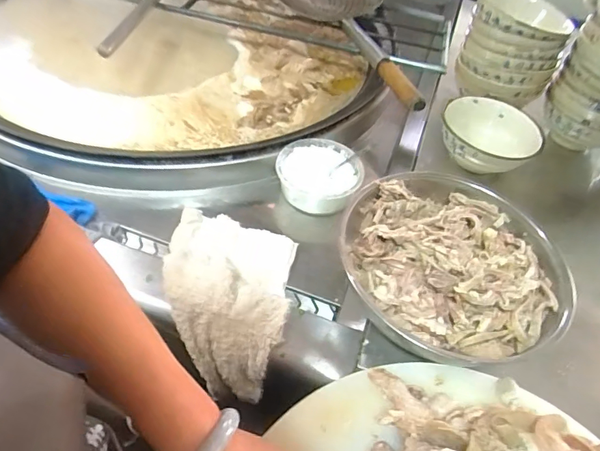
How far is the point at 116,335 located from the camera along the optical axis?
30.9 cm

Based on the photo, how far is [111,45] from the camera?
0.72m

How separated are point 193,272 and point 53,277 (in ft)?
0.84

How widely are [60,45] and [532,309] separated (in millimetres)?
943

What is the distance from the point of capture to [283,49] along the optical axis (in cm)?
85.1

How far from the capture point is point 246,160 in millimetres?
701

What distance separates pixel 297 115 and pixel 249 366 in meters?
0.47

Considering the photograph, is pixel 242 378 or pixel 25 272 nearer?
pixel 25 272

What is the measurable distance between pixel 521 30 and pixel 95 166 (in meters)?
0.64

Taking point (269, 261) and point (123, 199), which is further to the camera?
point (123, 199)

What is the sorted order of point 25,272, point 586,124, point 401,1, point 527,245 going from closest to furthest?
point 25,272 < point 527,245 < point 586,124 < point 401,1

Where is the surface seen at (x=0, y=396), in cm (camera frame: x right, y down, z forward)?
(-12.0, 6.8, 17.2)

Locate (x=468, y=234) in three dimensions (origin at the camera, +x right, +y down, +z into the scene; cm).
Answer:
(20.1, 1.1, 51.5)

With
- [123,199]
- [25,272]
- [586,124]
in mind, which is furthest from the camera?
[123,199]

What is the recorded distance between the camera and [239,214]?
725mm

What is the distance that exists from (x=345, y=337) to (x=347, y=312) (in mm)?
66

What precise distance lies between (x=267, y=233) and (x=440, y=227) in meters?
0.26

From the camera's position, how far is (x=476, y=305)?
463 millimetres

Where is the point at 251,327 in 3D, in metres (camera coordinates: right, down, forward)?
(-0.058, 0.122, 0.517)

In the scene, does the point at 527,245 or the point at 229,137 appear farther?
the point at 229,137

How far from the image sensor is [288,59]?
33.21 inches

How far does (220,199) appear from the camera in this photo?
2.374 feet

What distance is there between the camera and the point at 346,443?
0.41 m
